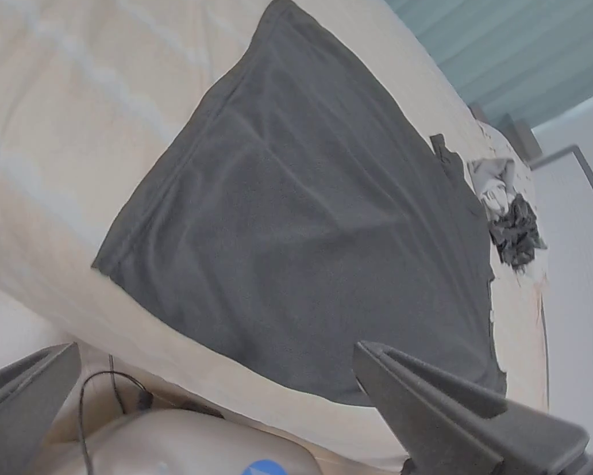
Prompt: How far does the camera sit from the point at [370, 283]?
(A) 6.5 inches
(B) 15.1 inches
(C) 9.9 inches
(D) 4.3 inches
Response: C

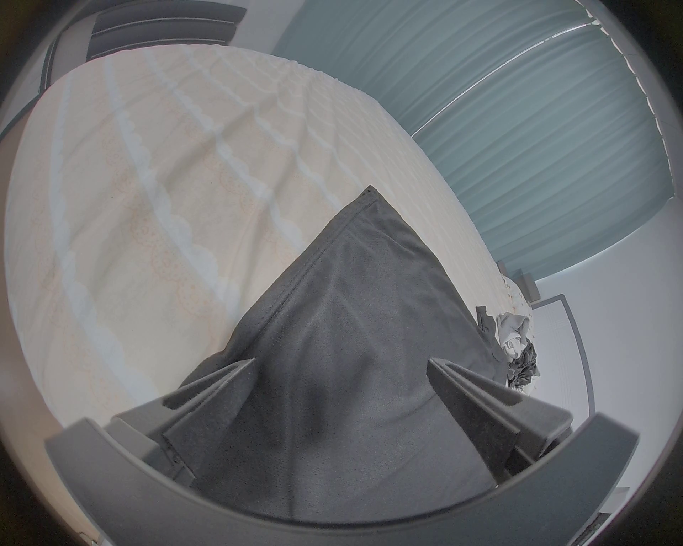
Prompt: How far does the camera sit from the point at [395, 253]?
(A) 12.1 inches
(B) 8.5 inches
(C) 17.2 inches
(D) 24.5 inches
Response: B

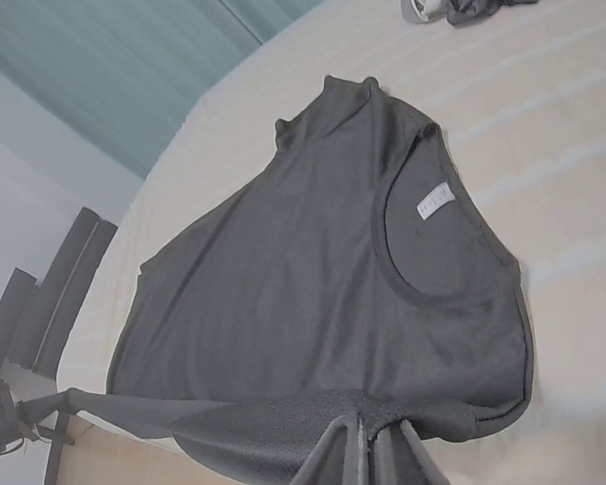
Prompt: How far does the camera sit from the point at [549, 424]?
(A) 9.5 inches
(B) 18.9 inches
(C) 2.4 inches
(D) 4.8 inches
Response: D

